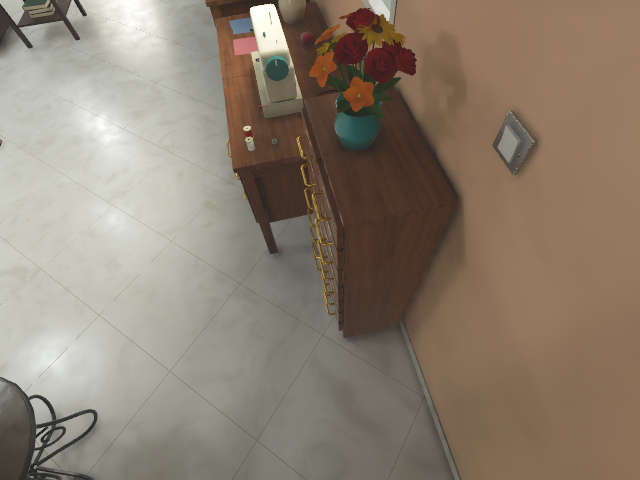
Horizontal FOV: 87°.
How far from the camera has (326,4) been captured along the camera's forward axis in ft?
6.166

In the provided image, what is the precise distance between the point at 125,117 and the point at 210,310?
6.364ft

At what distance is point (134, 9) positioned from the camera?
12.333ft

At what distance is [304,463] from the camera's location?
1.478m

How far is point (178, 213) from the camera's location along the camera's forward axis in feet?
7.330

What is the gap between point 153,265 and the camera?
80.25 inches

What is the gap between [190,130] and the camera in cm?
265.7

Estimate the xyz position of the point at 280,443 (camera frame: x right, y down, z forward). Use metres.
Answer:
(-0.177, 0.913, 1.522)

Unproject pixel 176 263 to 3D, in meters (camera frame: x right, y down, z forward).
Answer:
(-0.861, 0.141, 2.037)

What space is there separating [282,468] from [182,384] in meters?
0.621

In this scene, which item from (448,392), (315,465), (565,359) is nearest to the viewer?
(565,359)

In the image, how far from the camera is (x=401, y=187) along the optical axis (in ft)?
2.981

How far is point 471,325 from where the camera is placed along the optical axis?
981mm

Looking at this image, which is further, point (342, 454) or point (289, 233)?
point (289, 233)

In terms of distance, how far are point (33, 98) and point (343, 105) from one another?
11.396ft

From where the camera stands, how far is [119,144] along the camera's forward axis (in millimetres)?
2617

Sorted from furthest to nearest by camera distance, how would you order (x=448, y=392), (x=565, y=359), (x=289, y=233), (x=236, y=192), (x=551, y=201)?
1. (x=236, y=192)
2. (x=289, y=233)
3. (x=448, y=392)
4. (x=565, y=359)
5. (x=551, y=201)

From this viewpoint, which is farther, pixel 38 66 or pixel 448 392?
pixel 38 66

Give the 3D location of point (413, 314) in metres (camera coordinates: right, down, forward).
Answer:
(0.419, 0.334, 1.522)

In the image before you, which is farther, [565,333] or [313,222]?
[313,222]

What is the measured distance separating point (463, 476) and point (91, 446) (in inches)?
64.04

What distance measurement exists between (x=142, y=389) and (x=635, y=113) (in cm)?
199.3

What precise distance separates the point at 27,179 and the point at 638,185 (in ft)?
10.755
